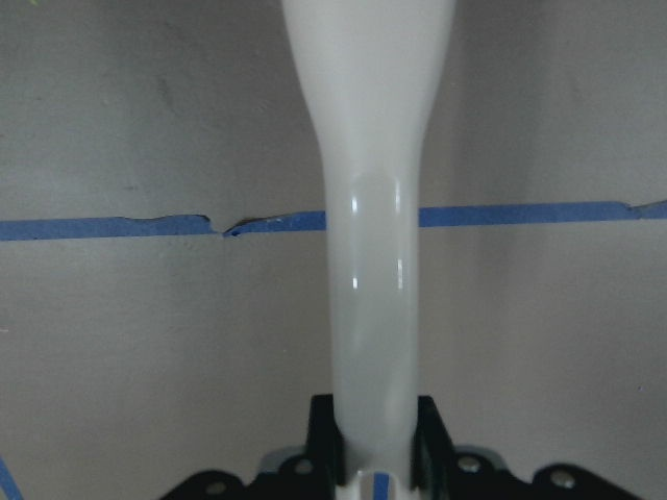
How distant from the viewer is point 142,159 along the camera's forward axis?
0.203 m

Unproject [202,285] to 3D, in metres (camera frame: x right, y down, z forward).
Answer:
(-0.064, 0.017, 0.235)

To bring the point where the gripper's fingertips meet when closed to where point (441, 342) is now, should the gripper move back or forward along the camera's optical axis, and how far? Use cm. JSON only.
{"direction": "forward", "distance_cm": 9.8}

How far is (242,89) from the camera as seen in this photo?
0.625ft

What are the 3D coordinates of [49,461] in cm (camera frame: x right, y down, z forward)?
(-17.5, 12.9, 29.4)

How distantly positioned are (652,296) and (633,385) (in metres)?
0.064

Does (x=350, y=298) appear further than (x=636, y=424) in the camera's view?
No

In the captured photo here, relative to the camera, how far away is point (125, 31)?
0.179 meters

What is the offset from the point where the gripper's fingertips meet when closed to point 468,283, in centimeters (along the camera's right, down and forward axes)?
(5.4, -4.2, 8.0)

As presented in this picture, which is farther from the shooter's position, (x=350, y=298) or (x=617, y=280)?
(x=617, y=280)

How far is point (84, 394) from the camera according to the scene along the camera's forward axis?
268 mm

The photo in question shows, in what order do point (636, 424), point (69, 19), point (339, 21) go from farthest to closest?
1. point (636, 424)
2. point (69, 19)
3. point (339, 21)

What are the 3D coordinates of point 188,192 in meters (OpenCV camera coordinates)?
(-0.064, -0.026, 0.211)

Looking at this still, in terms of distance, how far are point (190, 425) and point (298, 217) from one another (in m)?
0.150

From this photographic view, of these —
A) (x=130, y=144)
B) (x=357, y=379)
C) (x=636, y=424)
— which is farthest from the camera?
(x=636, y=424)

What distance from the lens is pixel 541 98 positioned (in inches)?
7.74

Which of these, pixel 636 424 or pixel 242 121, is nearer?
pixel 242 121

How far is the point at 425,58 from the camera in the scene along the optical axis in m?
0.110

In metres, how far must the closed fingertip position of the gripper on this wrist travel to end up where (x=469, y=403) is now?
0.142

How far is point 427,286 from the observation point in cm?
24.0

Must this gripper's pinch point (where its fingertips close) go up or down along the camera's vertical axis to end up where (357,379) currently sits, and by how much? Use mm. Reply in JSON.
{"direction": "up", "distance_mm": 24}

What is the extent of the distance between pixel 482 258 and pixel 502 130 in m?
0.062

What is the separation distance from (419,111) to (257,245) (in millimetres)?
128

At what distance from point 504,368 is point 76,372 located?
23.4 cm

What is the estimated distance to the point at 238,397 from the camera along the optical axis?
27.3 centimetres

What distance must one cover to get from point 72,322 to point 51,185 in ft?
0.244

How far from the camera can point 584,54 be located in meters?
0.189
